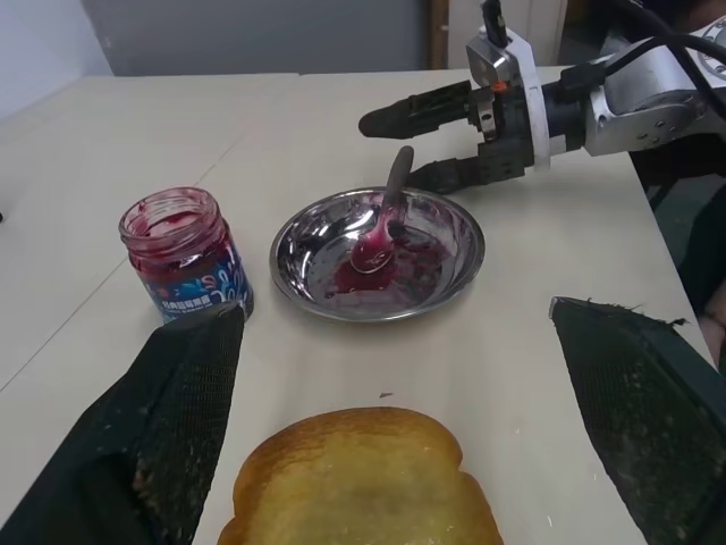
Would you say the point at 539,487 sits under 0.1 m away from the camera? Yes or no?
No

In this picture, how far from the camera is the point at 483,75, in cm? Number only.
33.1

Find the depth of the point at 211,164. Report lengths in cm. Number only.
46.2

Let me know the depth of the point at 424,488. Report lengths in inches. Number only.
7.2

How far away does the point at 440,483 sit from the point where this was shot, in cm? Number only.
18.4

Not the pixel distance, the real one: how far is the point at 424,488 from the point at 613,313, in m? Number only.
0.130

